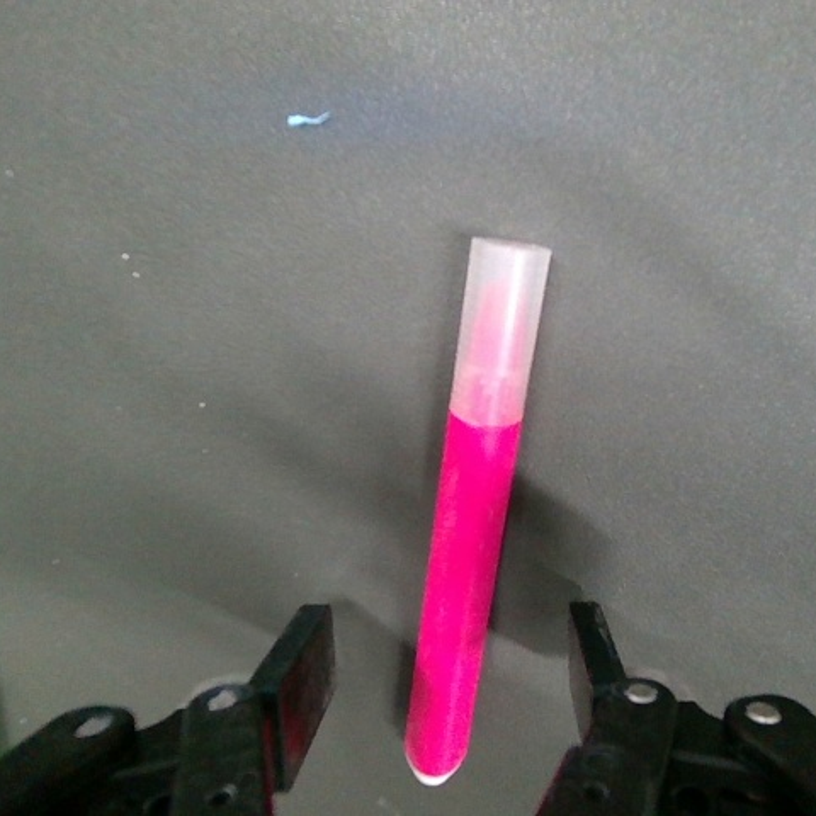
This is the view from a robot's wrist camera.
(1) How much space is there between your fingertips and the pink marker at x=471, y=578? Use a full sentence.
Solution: Distance from the claw tips to the pink marker at x=471, y=578 is estimated at 3.2 cm.
